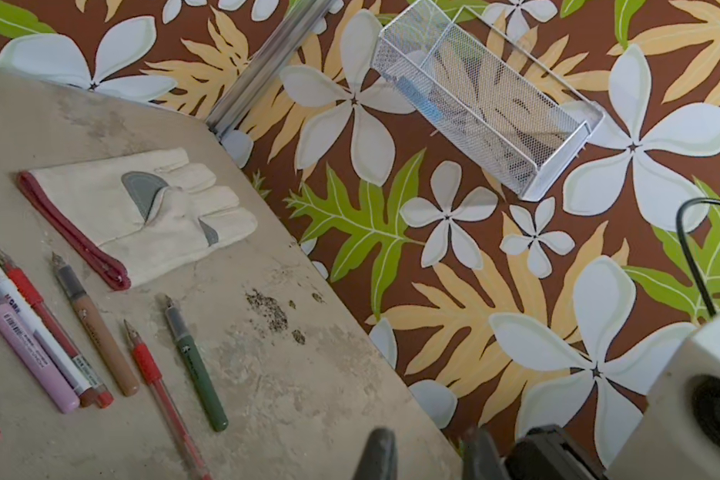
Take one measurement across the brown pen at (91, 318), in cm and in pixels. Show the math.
Real span ≈ 12.2 cm
Edge pixels: (53, 254), (135, 393)
Span in the image = √((135 − 53)² + (393 − 254)²) = 161 px
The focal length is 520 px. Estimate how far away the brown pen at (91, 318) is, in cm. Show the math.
Depth = focal length × real span ÷ span in the image = 520 × 12.2 ÷ 161 = 39.4 cm
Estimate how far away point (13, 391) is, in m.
0.31
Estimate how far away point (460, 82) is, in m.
0.76
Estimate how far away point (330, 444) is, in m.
0.49
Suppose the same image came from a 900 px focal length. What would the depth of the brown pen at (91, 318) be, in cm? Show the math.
Depth = focal length × real span ÷ span in the image = 900 × 12.2 ÷ 161 = 68.2 cm
